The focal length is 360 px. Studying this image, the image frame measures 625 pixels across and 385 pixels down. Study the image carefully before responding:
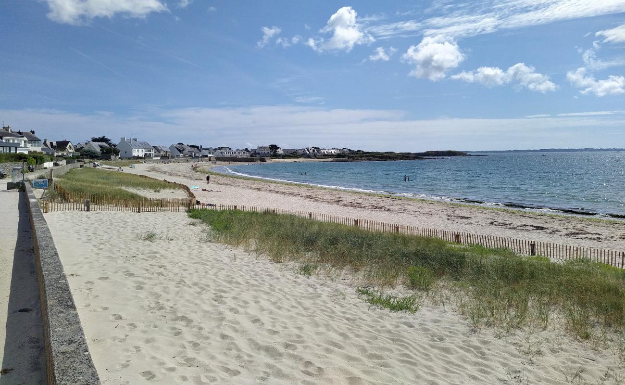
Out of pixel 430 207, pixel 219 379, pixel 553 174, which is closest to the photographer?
pixel 219 379

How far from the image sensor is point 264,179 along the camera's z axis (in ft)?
218

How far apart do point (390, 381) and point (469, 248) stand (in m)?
9.49

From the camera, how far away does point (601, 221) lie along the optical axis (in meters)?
25.5

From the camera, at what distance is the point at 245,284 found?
777 centimetres

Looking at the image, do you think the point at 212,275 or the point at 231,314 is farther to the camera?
the point at 212,275

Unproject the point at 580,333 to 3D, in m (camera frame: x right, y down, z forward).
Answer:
(4.30, 2.26, 5.83)

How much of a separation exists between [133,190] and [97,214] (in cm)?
1583

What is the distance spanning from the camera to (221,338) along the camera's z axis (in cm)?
520

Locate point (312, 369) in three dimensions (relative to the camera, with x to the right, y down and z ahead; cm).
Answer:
(0, 219, 450)

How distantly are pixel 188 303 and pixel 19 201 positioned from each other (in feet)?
60.1

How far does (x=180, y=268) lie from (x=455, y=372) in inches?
249

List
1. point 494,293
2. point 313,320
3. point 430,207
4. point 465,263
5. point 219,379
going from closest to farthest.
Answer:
point 219,379, point 313,320, point 494,293, point 465,263, point 430,207

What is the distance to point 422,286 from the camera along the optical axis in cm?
807

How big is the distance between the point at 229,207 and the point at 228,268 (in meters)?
13.7

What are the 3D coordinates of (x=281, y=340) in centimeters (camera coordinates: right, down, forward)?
(-45, 214, 524)

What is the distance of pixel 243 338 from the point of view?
5.26m

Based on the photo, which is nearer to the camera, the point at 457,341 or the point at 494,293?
the point at 457,341

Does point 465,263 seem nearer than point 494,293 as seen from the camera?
No

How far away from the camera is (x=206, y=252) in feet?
34.4

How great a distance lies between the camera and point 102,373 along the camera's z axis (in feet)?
13.5

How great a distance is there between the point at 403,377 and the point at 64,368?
12.2ft

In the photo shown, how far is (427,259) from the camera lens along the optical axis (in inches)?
399
